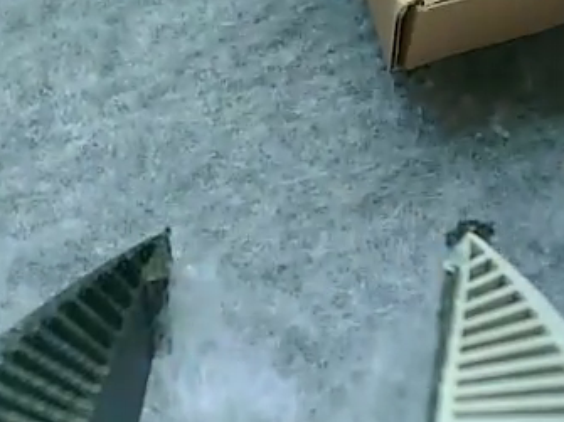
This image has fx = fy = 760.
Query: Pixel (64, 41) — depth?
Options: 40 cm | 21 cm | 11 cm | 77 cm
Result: 21 cm
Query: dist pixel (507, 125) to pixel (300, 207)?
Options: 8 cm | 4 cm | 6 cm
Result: 6 cm
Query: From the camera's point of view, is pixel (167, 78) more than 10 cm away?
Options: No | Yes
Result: Yes
